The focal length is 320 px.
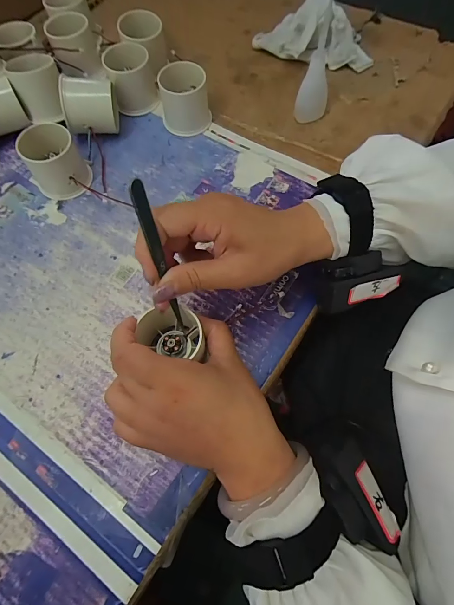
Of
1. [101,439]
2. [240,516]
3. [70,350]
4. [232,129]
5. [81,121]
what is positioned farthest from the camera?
[232,129]

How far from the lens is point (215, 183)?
0.349m

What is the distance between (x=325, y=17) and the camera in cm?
38.7

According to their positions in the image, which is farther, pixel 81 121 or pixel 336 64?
pixel 336 64

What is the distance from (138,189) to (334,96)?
0.342m

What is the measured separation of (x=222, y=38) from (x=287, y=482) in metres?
0.536

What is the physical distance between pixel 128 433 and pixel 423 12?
70.1cm

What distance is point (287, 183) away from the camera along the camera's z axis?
34.4 cm

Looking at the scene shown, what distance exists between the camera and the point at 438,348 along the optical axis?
0.218 m

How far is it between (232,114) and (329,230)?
0.237 meters

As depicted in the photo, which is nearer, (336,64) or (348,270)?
(348,270)

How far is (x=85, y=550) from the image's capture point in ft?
0.738

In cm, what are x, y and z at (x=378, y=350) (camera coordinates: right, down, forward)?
(13.8, 4.4, 29.6)

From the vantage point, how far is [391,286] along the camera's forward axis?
26.7cm

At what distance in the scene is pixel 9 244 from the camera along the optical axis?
32.3 centimetres

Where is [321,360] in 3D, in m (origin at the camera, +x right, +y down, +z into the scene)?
(0.090, 0.055, 0.307)

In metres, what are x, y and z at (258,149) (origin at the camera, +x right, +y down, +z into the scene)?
(0.036, -0.173, 0.366)

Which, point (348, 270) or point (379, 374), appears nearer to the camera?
point (348, 270)

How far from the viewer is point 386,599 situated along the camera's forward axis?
191 mm

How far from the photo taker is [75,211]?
0.337 meters

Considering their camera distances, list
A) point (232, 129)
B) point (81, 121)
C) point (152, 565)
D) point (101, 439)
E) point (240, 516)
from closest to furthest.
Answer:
point (240, 516), point (152, 565), point (101, 439), point (81, 121), point (232, 129)

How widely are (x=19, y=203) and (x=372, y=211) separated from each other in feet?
1.122

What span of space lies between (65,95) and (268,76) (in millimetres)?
244
